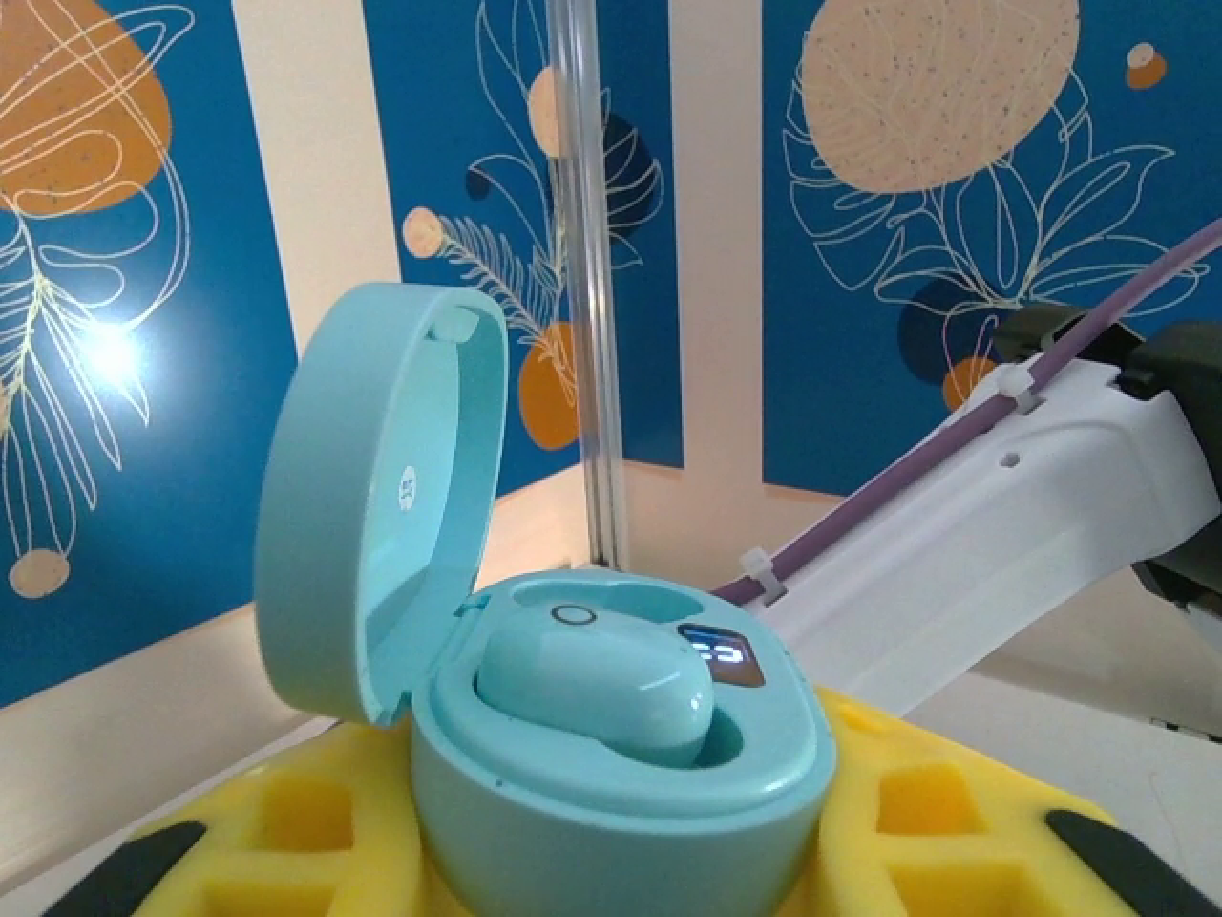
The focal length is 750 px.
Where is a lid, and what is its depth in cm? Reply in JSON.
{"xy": [417, 459], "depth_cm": 8.7}
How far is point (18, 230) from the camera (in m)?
0.507
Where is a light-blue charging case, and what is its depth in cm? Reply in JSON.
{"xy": [545, 822], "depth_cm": 5.6}
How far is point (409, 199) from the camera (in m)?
0.747
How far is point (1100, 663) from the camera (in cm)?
71.3
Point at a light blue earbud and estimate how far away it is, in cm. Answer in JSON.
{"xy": [617, 679], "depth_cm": 6.5}
